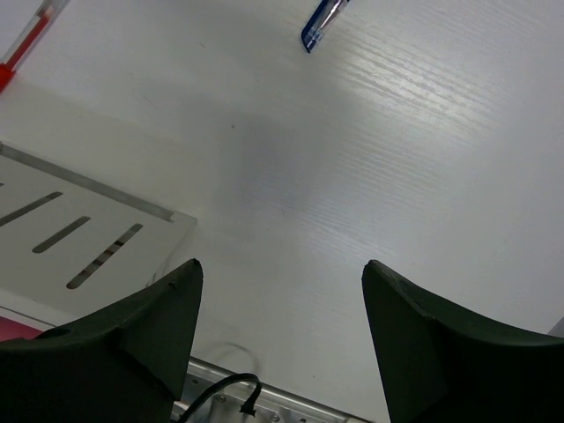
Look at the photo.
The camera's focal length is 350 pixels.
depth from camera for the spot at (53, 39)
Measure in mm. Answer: Estimated at 240 millimeters.
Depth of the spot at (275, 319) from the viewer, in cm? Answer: About 32.4 centimeters from the camera.
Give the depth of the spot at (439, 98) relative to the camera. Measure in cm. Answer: About 23.1 centimeters from the camera.
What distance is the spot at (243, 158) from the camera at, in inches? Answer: It's 10.3 inches away.
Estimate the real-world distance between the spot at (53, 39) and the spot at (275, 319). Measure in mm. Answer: Just about 281 millimeters.
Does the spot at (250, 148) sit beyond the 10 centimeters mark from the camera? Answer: Yes
